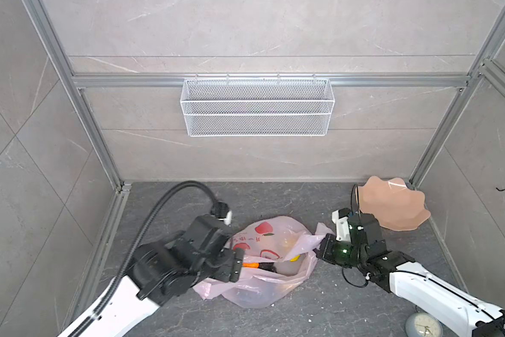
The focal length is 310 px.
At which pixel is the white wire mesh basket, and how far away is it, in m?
(298, 112), 0.951 m
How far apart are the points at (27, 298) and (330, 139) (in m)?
1.007
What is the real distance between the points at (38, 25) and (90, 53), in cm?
12.7
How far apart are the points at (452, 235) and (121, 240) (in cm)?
113.6
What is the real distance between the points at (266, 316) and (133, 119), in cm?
76.3
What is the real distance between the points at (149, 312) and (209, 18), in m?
0.740
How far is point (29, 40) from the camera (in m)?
0.799
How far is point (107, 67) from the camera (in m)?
0.918
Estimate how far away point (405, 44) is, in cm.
87.4
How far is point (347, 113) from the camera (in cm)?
104.3
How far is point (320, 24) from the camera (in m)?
0.828
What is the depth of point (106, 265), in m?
1.005
